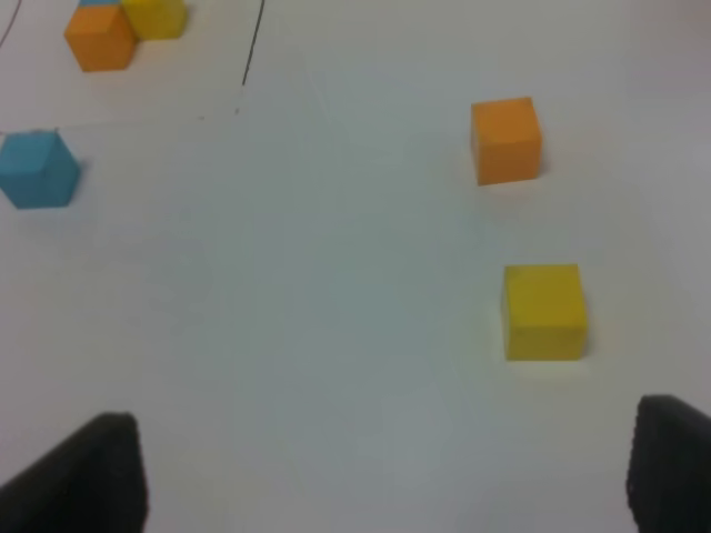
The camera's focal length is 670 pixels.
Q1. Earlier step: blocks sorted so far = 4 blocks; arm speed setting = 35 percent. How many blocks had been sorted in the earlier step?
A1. 4 blocks had been sorted in the earlier step.

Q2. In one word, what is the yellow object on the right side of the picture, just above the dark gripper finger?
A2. Cube

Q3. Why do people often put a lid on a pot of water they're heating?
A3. So it boils faster.

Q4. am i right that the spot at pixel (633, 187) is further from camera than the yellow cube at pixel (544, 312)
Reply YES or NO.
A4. YES

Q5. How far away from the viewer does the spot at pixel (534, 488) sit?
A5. Around 324 millimeters

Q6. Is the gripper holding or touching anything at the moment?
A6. No, the gripper isn't holding or touching anything.

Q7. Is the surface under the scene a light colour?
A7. Yes, it's pale.

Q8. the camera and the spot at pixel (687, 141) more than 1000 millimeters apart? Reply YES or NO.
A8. NO

